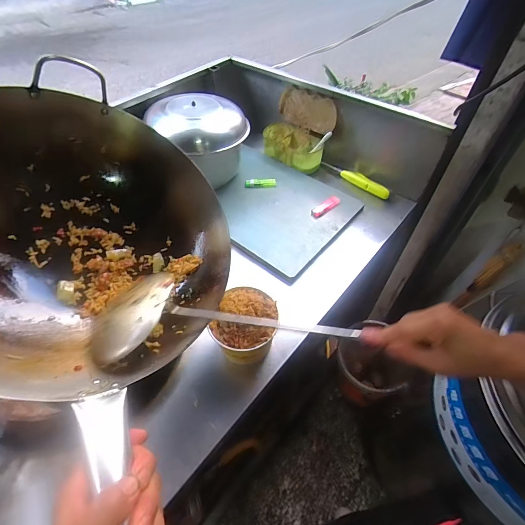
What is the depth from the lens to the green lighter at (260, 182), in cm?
83.9
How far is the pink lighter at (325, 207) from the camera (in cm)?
79.0
